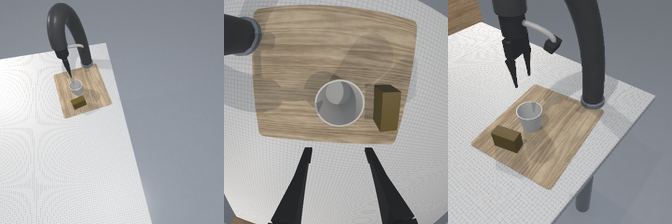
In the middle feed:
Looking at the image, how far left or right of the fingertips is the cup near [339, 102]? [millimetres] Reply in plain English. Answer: The horizontal offset in the image from the tool tip to the cup near [339, 102] is 11 mm right.
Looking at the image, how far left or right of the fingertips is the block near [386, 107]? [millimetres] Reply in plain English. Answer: The horizontal offset in the image from the tool tip to the block near [386, 107] is 98 mm right.
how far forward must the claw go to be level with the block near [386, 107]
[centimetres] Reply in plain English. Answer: The fingertips would draw even with the block near [386, 107] after a forward move of 12.6 cm.
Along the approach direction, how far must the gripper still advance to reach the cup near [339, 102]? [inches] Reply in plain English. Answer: Along where the gripper points, the separation between its tips and the cup near [339, 102] is 7.2 in.
